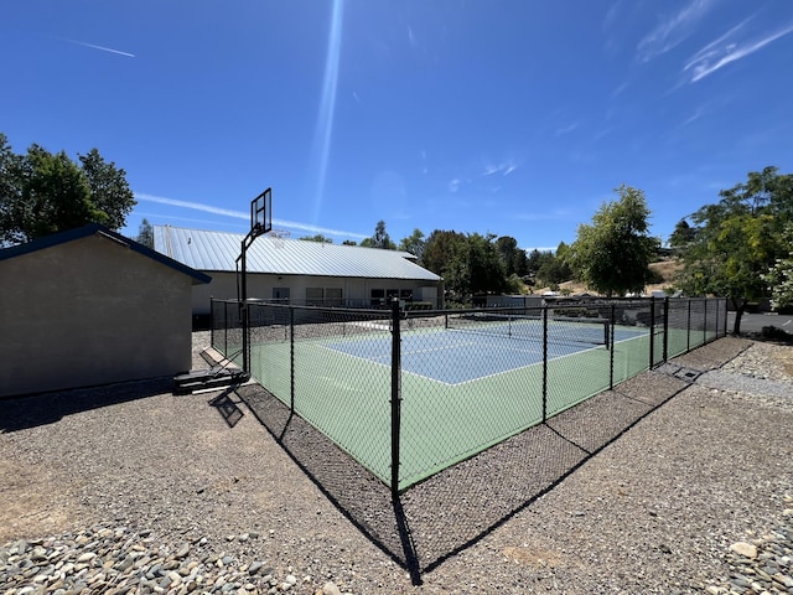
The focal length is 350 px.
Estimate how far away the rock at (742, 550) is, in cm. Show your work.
Opposite edges: (730, 545), (758, 555)
True span ≈ 23.6 cm
Apparent span = √((758 - 730)² + (555 - 545)²) = 30 px
Distance from the camera = focal length × true span / apparent span = 350 × 23.6 / 30 = 275.3 cm
